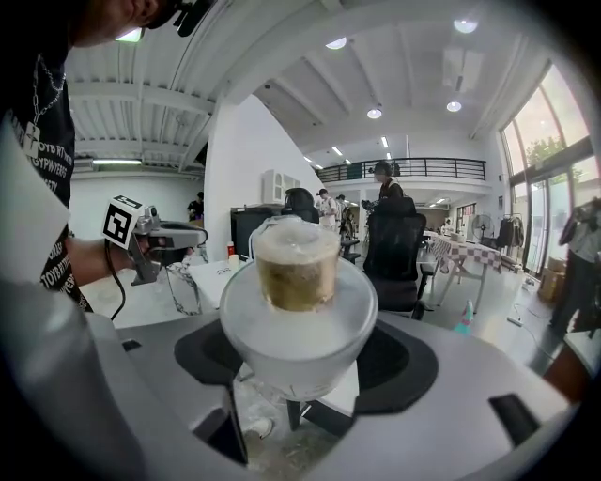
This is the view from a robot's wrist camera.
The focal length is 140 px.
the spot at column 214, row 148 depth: 4.0 feet.
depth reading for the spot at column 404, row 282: 3.1 feet.
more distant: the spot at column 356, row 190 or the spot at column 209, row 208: The spot at column 356, row 190.
